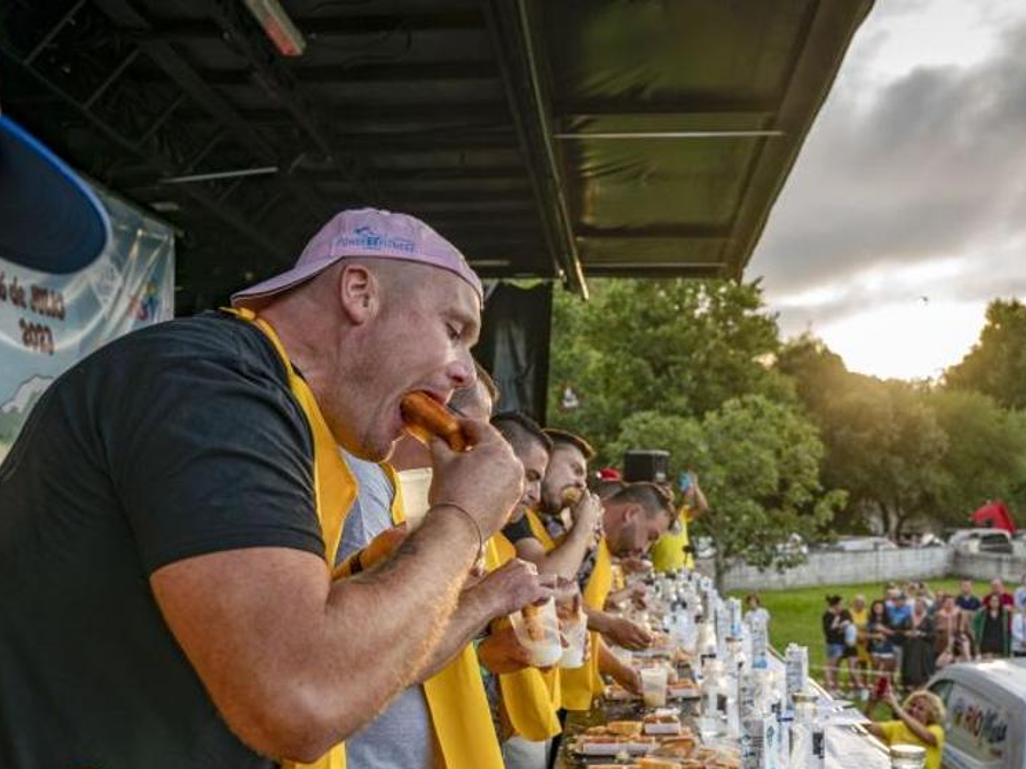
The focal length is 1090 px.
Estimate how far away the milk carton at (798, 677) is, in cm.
483.6
